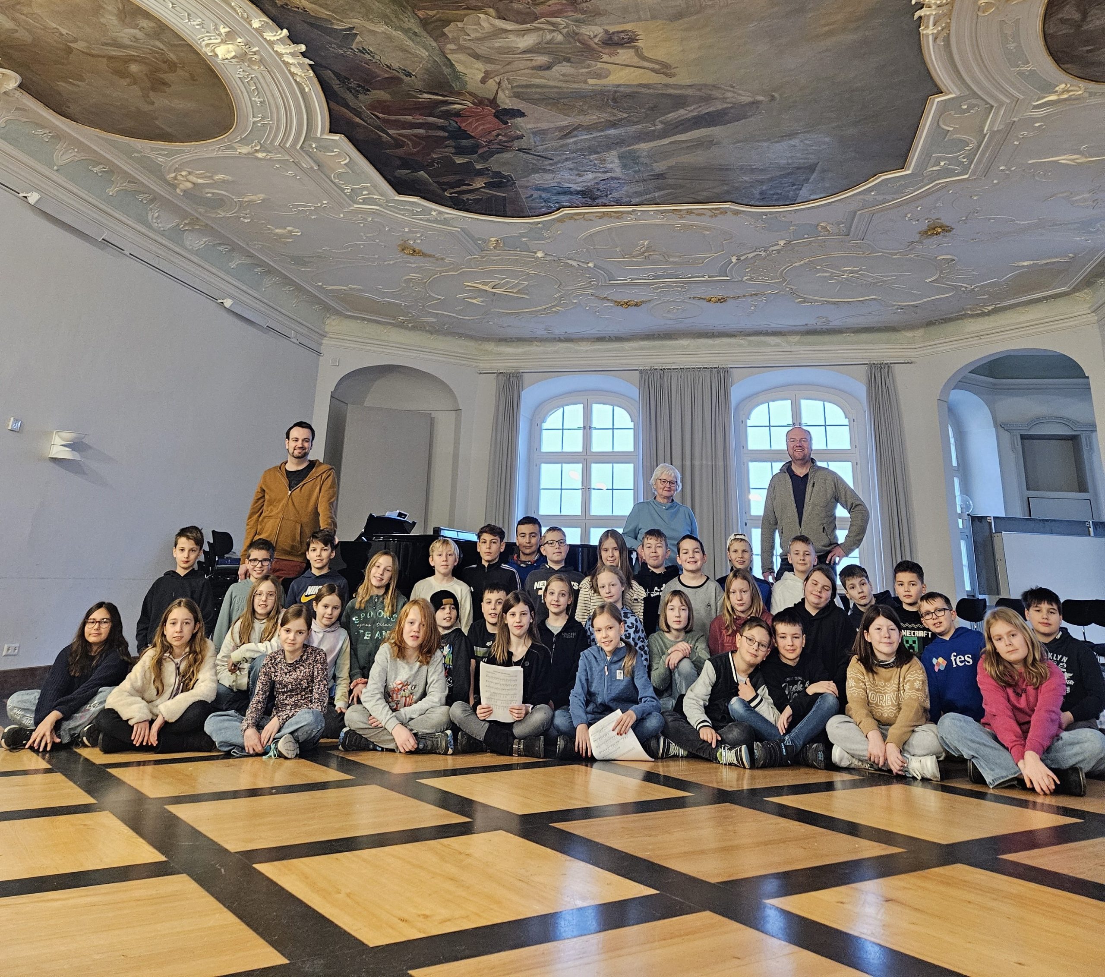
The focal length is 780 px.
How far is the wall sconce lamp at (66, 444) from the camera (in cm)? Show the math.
Endpoints: (48, 456), (82, 459)
True size ≈ 28.4 cm
Apparent size = √((82 − 48)² + (459 − 456)²) = 34 px
Distance from the camera = focal length × true size ÷ apparent size = 780 × 28.4 ÷ 34 = 651.5 cm
